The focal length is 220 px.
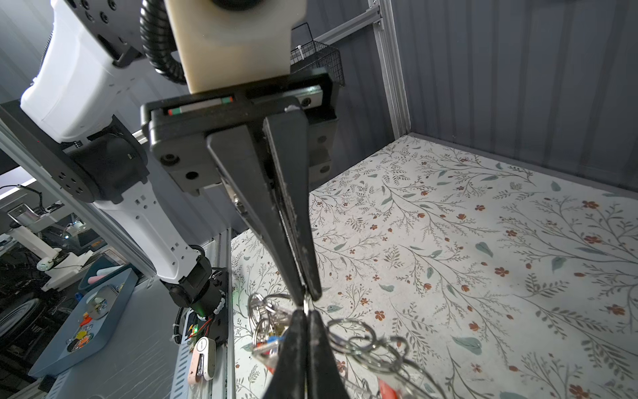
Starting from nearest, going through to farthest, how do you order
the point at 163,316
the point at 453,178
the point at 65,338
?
1. the point at 453,178
2. the point at 163,316
3. the point at 65,338

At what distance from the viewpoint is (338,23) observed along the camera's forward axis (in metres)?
0.67

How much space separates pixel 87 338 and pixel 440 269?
2.988ft

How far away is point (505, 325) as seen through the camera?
30.2 centimetres

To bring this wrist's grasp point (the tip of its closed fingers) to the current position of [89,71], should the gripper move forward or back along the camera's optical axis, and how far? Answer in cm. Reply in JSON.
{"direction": "forward", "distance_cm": 10.8}

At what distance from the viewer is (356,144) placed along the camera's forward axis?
843 mm

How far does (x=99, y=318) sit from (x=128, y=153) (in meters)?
0.66

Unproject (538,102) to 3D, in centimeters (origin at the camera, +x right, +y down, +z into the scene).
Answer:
(46.2, -17.1, 44.7)

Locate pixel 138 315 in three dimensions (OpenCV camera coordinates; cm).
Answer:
(-47.8, 32.1, 63.2)

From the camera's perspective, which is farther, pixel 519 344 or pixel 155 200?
pixel 155 200

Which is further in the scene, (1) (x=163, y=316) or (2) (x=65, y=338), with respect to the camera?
(2) (x=65, y=338)

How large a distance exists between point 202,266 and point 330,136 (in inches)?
17.32

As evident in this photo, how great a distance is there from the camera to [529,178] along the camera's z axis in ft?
1.51

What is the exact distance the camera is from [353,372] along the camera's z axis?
33.0 centimetres

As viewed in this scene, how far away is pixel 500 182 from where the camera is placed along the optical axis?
48.1 centimetres

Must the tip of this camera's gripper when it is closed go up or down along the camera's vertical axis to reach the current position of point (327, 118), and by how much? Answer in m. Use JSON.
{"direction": "up", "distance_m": 0.093}

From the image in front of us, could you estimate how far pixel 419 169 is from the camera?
628 mm

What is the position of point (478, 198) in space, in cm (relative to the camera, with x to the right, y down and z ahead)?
(36.4, 0.9, 47.3)

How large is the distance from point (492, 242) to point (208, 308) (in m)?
0.57

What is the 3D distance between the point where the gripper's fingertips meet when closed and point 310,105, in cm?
10.5

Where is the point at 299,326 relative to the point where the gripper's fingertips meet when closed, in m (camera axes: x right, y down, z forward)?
(-0.002, -0.007, -0.016)

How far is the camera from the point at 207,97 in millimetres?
108

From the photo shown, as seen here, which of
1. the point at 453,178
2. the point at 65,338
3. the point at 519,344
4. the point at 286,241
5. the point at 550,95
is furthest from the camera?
the point at 65,338

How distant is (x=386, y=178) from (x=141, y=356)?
743mm

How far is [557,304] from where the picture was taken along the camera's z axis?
0.973 feet

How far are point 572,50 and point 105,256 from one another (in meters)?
1.39

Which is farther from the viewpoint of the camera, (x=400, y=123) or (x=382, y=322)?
(x=400, y=123)
